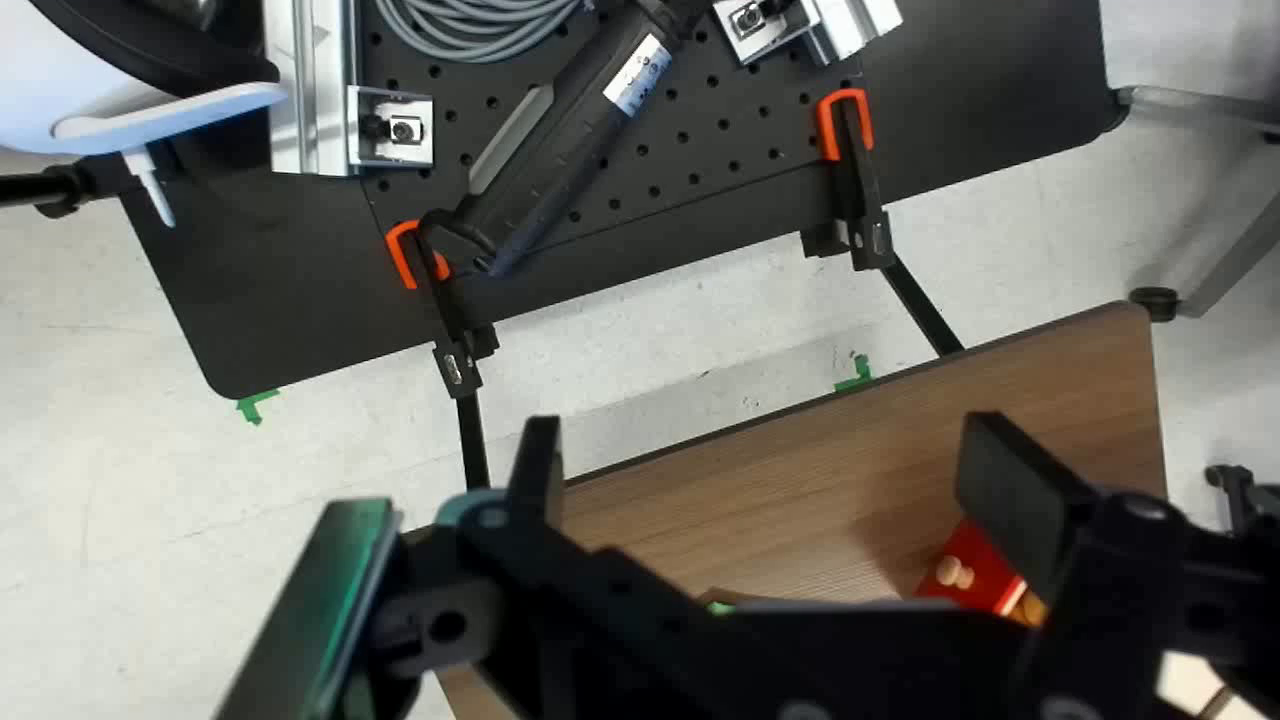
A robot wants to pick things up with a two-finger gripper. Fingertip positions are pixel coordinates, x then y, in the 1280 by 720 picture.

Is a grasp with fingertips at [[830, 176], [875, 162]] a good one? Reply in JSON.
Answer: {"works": true}

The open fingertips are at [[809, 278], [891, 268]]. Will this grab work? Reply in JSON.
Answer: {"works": false, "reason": "misses"}

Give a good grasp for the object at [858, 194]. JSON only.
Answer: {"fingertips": [[804, 163], [889, 156]]}

